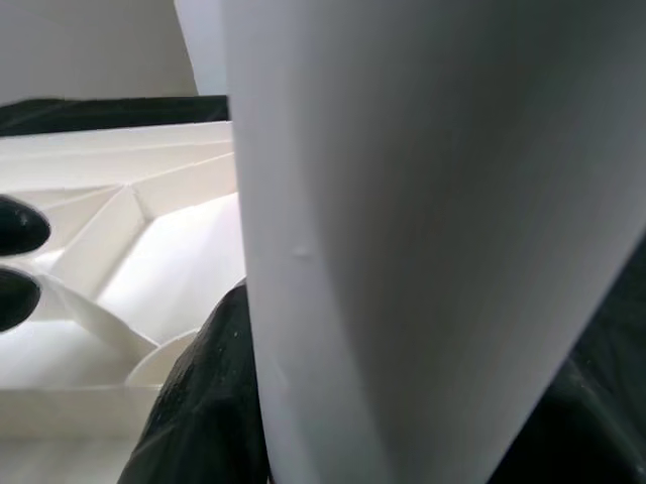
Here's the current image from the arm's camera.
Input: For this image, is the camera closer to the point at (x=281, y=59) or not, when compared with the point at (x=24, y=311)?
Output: Yes
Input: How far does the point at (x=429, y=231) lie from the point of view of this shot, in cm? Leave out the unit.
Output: 4.7
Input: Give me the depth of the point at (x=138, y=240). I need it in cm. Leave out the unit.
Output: 29.0
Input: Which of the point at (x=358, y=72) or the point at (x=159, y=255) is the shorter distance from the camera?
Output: point at (x=358, y=72)
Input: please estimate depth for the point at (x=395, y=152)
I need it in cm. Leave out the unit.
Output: 4.4
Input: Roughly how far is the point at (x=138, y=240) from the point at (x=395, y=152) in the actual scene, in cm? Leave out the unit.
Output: 28.3
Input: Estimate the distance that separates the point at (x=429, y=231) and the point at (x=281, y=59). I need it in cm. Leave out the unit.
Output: 2.5
